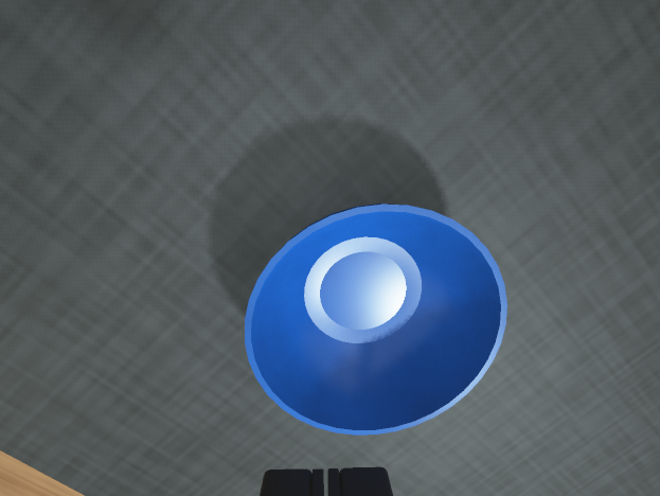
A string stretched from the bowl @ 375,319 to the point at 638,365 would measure 0.182m.
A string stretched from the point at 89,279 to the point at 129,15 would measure 0.127m.
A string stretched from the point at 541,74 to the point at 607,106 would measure 0.040m.
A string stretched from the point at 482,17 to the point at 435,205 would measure 0.088m.
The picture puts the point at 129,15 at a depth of 0.180m.
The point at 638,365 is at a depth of 0.280m.
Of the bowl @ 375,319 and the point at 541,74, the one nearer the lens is the point at 541,74.
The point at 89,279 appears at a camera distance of 0.220m.
